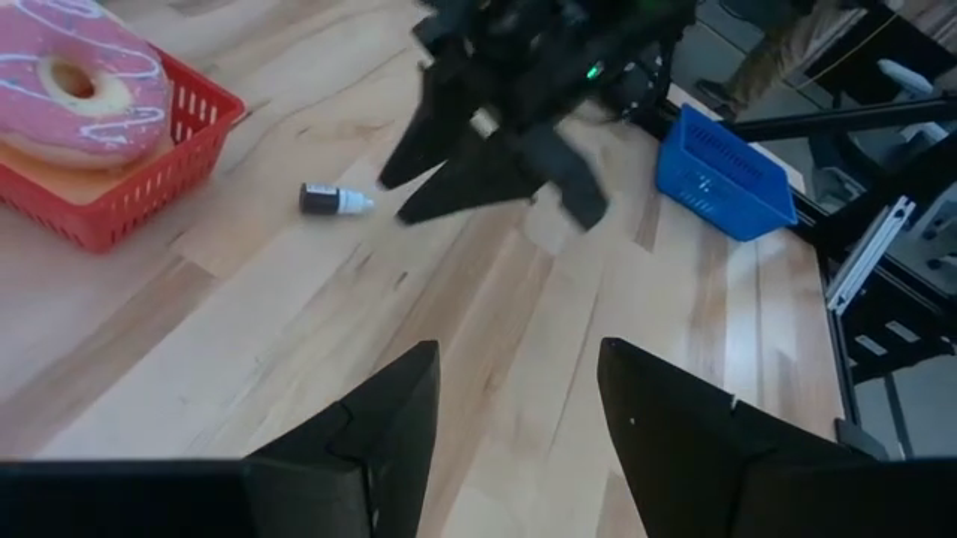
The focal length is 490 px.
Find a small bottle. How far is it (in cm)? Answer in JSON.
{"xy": [323, 201], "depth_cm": 32.3}
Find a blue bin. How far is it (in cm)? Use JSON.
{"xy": [719, 178], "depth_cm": 50.3}
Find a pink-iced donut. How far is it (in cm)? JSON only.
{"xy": [84, 84], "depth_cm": 23.4}
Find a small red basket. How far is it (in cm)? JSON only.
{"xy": [97, 223], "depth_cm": 23.3}
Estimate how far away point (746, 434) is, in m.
0.064
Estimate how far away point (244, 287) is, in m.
0.282
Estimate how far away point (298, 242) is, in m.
0.314
